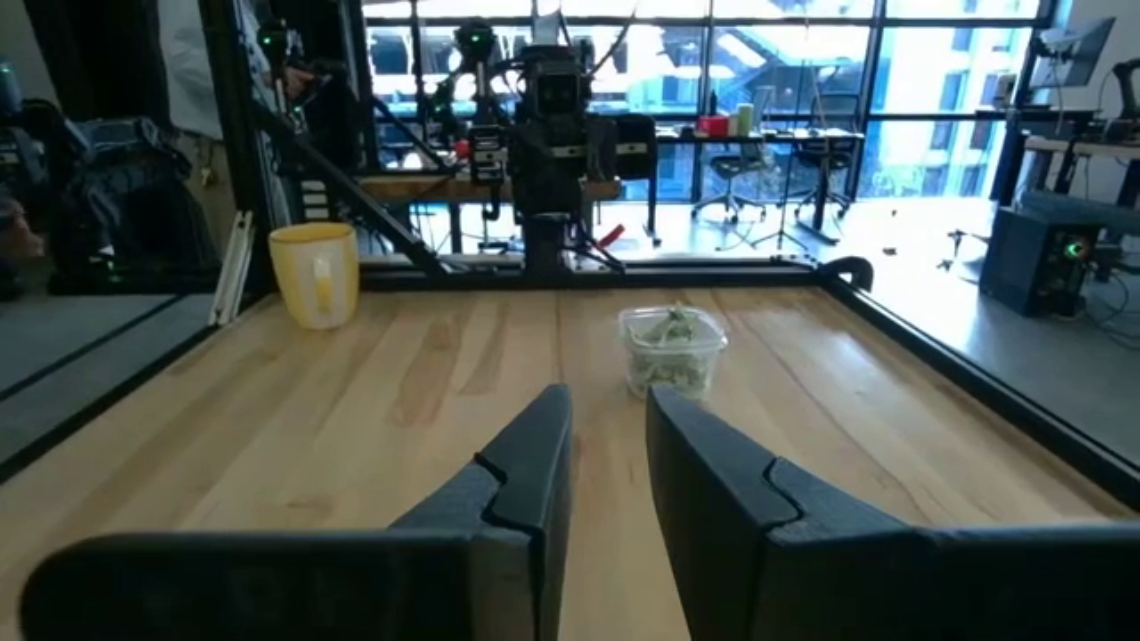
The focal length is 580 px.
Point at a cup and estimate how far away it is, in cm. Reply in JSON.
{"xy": [310, 248], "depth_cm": 58.3}
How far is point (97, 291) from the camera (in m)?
0.743
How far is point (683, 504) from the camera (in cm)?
8.7
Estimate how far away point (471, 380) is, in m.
0.522
